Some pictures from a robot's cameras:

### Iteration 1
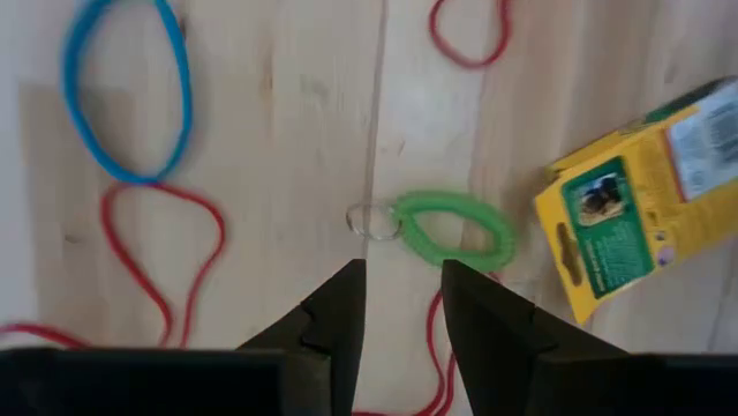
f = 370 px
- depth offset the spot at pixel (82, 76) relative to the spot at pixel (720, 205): -4.1 centimetres
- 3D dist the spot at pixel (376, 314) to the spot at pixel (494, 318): 11.1 centimetres
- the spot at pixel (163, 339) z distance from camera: 16.2 centimetres
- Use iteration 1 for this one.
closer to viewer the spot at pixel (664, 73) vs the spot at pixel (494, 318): the spot at pixel (494, 318)

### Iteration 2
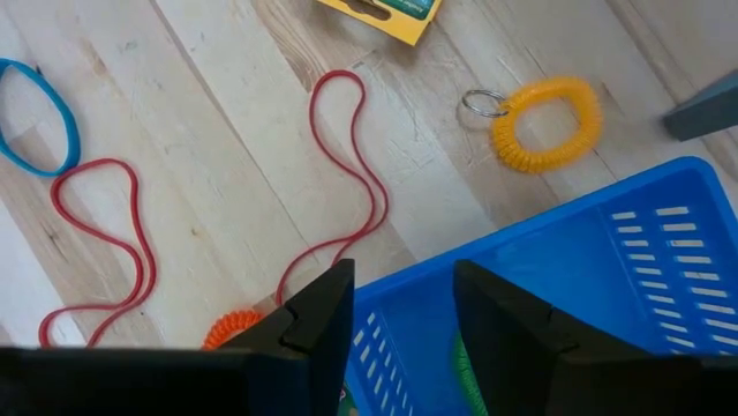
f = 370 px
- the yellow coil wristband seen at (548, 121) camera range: 19.5 centimetres
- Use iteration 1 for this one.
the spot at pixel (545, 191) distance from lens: 16.0 centimetres

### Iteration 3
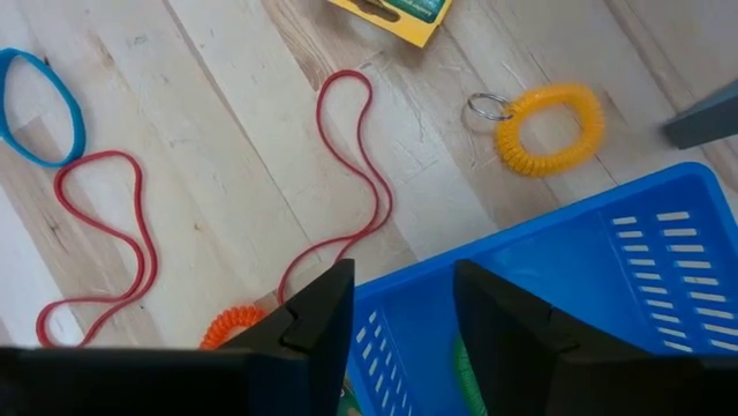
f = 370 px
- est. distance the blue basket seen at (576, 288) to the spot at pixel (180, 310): 21.0 centimetres

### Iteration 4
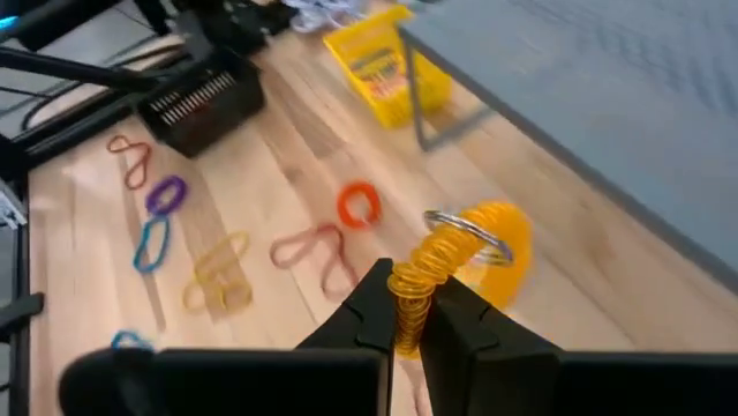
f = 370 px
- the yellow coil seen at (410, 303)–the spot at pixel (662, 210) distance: 15.8 centimetres
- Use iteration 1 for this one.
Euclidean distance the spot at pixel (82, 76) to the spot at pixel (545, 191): 18.8 centimetres
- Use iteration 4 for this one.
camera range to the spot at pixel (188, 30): 59.5 centimetres
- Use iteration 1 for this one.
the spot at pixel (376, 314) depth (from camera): 17.6 centimetres
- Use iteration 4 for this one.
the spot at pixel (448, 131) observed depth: 42.7 centimetres
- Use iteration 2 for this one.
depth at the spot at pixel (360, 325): 16.5 centimetres
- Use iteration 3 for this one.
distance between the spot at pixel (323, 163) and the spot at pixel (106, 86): 13.1 centimetres
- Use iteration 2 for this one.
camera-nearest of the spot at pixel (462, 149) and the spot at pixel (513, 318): the spot at pixel (513, 318)
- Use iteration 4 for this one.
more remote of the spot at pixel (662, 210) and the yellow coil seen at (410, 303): the spot at pixel (662, 210)
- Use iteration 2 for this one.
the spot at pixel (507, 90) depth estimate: 19.7 centimetres
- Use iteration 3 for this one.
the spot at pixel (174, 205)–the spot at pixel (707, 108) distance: 26.5 centimetres
